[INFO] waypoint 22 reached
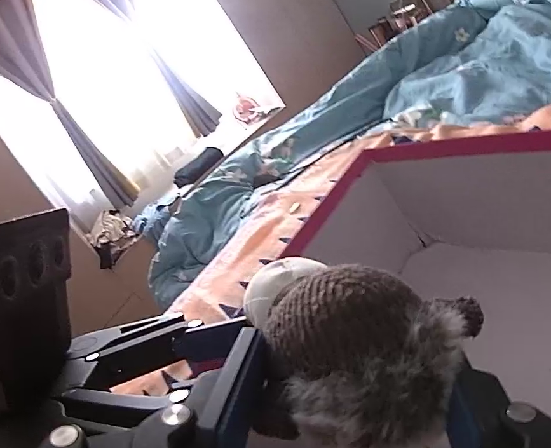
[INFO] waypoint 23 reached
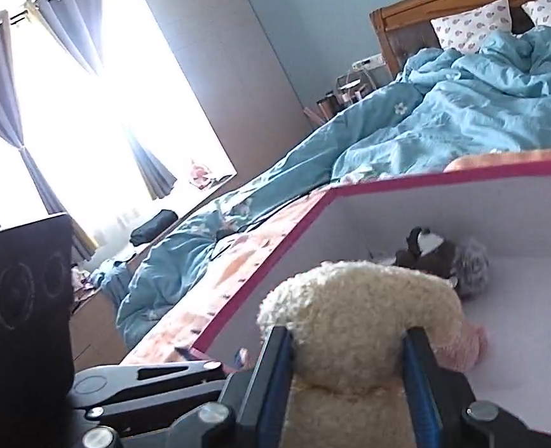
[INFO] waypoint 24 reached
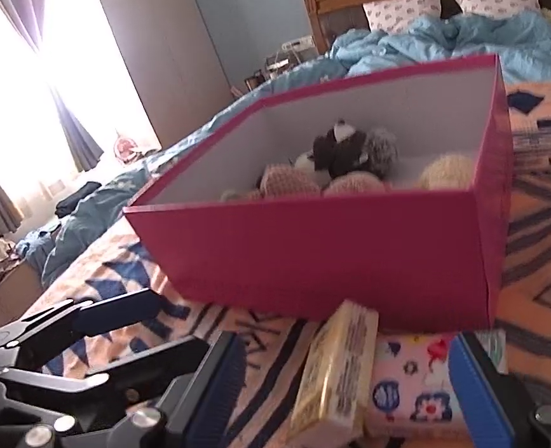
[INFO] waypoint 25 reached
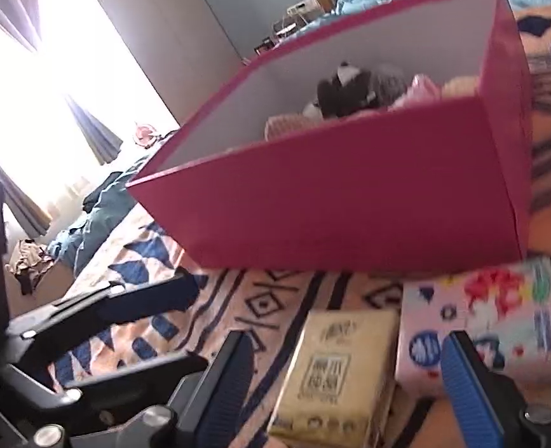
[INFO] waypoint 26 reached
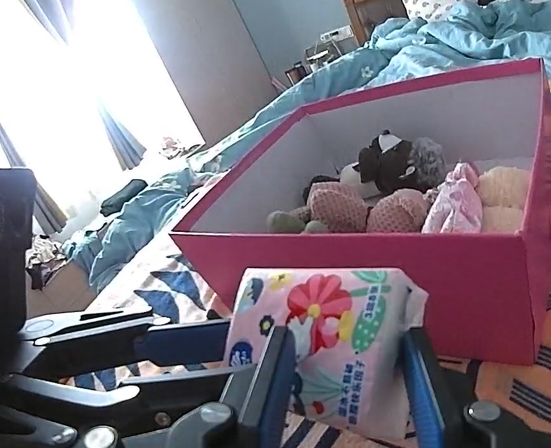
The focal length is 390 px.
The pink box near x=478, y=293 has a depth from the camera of 0.17 m.
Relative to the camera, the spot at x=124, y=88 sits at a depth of 2.45 m.
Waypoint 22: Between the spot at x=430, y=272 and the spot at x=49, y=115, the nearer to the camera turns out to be the spot at x=430, y=272.
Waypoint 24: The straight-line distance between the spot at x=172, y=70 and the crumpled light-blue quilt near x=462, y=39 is 2.01 m.
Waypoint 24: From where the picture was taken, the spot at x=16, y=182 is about 2.09 m away.
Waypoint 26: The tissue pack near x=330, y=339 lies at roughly 0.12 m from the camera.
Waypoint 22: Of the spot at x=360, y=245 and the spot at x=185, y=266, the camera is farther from the spot at x=185, y=266.
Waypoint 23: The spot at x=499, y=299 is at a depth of 0.29 m.
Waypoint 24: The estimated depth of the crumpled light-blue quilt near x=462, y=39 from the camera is 1.31 m.
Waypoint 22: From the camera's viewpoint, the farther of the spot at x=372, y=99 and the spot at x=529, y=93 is the spot at x=372, y=99.
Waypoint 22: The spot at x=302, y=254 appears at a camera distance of 0.25 m.
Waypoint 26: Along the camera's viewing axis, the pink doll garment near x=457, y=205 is 0.24 m out.
